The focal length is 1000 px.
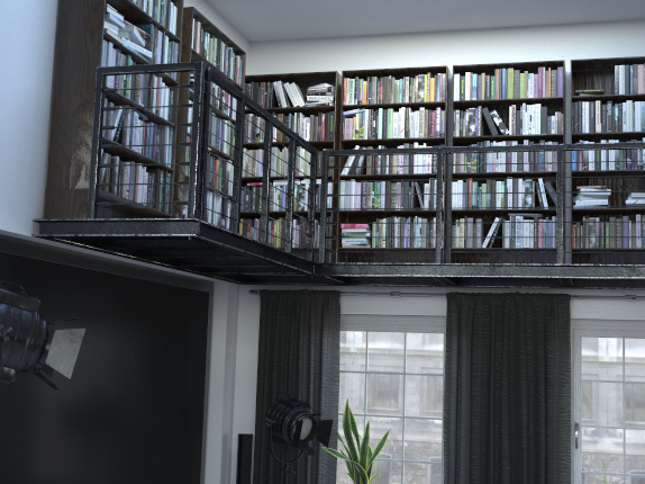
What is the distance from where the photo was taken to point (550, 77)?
7.60 metres

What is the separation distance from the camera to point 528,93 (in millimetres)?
7634

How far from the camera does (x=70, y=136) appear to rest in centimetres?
545

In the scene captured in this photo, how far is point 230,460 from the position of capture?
8.19 metres

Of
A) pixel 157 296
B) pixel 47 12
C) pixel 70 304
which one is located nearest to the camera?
pixel 47 12

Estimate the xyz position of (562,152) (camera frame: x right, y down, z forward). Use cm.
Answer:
(165, -62, 685)

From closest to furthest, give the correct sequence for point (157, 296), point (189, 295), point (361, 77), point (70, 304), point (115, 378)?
point (70, 304) → point (115, 378) → point (157, 296) → point (189, 295) → point (361, 77)

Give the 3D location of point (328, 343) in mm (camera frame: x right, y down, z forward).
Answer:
(50, 811, 7967)

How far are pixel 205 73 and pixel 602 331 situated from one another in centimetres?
396

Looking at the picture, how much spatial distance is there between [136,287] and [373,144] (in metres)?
2.38

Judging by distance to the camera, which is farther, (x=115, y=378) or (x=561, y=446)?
(x=561, y=446)

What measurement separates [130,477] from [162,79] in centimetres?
266

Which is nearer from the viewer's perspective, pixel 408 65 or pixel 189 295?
pixel 189 295

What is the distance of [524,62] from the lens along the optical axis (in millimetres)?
7645

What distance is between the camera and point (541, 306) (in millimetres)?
7567

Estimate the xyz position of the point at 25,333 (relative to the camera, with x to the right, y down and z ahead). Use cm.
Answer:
(-117, 36, 392)

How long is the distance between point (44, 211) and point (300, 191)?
2.92m

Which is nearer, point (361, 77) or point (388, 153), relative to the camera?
point (388, 153)

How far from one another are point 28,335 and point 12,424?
65.6 inches

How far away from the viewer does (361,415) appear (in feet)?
26.5

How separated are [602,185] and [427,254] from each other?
1455 millimetres

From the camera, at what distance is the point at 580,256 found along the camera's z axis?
7631 mm

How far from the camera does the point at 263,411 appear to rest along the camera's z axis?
8.04 m
